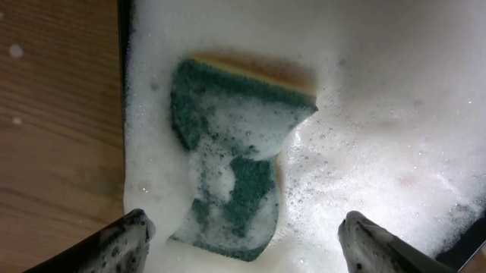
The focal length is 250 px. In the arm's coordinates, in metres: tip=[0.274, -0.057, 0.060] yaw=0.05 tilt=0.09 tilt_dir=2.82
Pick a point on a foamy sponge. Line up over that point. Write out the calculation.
Foamy sponge: pixel (240, 108)
Where the gripper would land: (253, 144)
Offset right in the image ≈ -0.008 m
Offset up in the image ≈ 0.027 m
Image right, in the arm's axes = (cos(yaw), sin(yaw)) = (cos(0.05), sin(0.05)) = (0.999, 0.050)
Image up, in the arm's axes = (-sin(yaw), cos(yaw)) = (-0.050, 0.999)
Move = offset right · image right + offset up · image up = -0.008 · (0.999, 0.050) + 0.027 · (-0.050, 0.999) = (-0.009, 0.027) m
Goal = tip + move = (0.274, -0.057) + (-0.009, 0.027) = (0.265, -0.030) m
Distance to move = √((-0.009)² + 0.027²) = 0.028 m
Lined up to begin with (within 0.02 m)? 0.028 ≥ 0.02, so no
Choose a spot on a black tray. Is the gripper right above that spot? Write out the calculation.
Black tray: pixel (454, 257)
Where the gripper would land: (253, 144)
Offset right in the image ≈ 0.148 m
Offset up in the image ≈ -0.080 m
Image right, in the arm's axes = (cos(yaw), sin(yaw)) = (cos(0.05), sin(0.05)) = (0.999, 0.050)
Image up, in the arm's axes = (-sin(yaw), cos(yaw)) = (-0.050, 0.999)
Move = offset right · image right + offset up · image up = 0.148 · (0.999, 0.050) + (-0.080) · (-0.050, 0.999) = (0.152, -0.073) m
Goal = tip + move = (0.274, -0.057) + (0.152, -0.073) = (0.426, -0.130) m
Distance to move = √(0.152² + (-0.073)²) = 0.169 m
Lined up (within 0.02 m)? 0.169 ≥ 0.02, so no
